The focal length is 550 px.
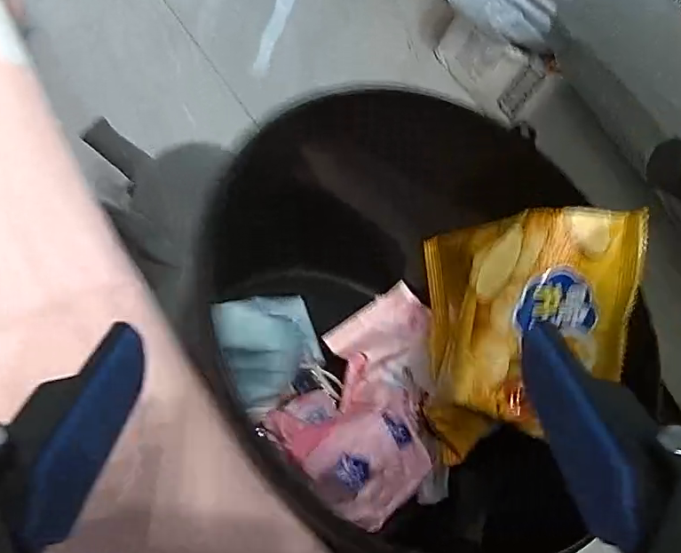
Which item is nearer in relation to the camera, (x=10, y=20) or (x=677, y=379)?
(x=10, y=20)

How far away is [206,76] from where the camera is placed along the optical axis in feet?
2.433

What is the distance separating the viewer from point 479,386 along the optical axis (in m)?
0.231

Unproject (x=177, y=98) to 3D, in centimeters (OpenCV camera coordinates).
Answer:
(-22.9, -24.3, 70.5)

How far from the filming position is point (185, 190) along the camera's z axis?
1.242 ft

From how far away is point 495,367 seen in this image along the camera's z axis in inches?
9.01

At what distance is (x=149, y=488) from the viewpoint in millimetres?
138

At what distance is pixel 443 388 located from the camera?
0.830ft

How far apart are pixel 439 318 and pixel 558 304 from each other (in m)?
0.065

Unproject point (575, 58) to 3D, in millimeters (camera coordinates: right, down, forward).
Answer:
(272, -239, 544)

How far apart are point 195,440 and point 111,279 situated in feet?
0.183

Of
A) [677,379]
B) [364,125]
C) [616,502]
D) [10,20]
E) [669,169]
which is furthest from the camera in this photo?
[677,379]

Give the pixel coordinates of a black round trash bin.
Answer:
[245,180]

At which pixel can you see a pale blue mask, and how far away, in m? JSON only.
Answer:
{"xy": [263, 340], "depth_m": 0.266}

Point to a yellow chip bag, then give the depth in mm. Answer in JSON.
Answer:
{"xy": [537, 297], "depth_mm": 223}

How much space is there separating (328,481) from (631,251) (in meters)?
0.171

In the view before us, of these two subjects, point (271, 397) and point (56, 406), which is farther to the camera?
point (271, 397)

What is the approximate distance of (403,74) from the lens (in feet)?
3.015

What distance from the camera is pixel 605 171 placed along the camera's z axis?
618 mm

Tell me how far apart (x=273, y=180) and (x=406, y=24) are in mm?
908
